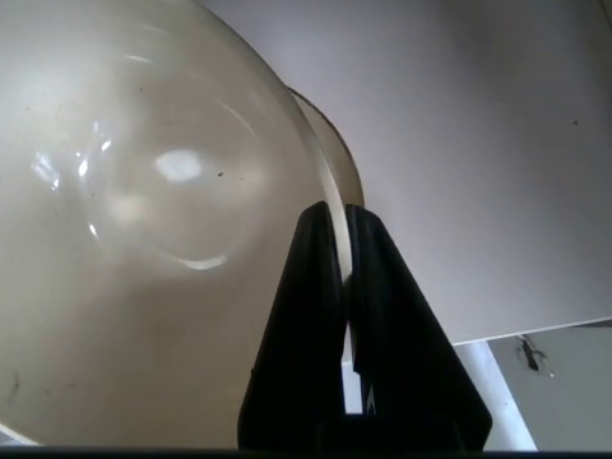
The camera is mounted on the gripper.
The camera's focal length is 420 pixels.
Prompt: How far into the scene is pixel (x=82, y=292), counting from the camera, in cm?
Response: 18.3 centimeters

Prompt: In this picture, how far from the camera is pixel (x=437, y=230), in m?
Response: 0.184 meters

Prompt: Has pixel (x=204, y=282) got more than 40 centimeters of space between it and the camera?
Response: nope

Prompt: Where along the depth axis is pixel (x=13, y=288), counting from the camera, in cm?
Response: 17.1 centimeters

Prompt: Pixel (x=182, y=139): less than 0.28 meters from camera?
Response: yep

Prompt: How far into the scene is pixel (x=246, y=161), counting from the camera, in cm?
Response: 17.4 centimeters

